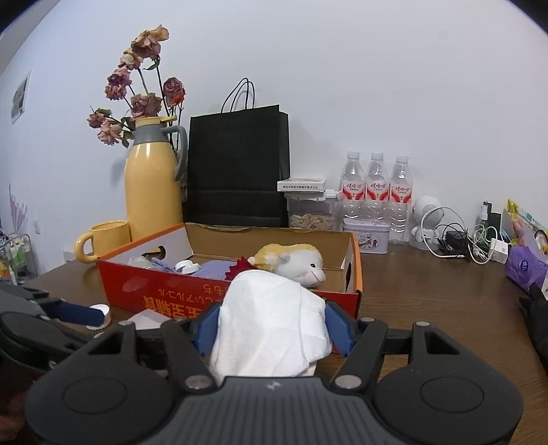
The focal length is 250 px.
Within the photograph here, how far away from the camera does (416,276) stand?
41.1 cm

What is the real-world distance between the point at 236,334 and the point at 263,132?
529 millimetres

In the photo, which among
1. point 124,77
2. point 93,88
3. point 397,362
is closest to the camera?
point 397,362

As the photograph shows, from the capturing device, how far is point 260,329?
114 millimetres

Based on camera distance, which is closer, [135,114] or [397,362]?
[397,362]

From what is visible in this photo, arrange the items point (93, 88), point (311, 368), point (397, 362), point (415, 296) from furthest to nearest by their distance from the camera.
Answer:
point (93, 88), point (415, 296), point (397, 362), point (311, 368)

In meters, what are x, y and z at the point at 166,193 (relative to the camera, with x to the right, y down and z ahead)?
(-0.239, -0.119, 0.526)

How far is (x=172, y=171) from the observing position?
0.52 m

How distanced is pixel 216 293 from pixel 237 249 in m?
0.24

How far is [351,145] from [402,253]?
305 millimetres

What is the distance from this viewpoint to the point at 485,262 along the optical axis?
45.1 centimetres

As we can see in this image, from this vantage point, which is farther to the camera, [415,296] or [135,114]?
[135,114]

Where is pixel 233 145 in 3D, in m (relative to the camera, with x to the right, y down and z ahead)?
(-0.099, -0.245, 0.580)

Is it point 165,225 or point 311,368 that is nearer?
point 311,368

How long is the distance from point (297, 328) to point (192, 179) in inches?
23.66

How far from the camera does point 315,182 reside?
20.15 inches

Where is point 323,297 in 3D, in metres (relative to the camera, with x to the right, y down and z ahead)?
(0.043, 0.044, 0.215)

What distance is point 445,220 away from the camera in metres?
0.57

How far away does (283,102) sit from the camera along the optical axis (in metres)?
0.62

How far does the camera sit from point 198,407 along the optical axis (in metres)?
0.05

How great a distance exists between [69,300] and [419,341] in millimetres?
453

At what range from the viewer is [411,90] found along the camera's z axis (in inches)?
20.27

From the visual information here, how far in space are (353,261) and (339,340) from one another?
7.93 inches
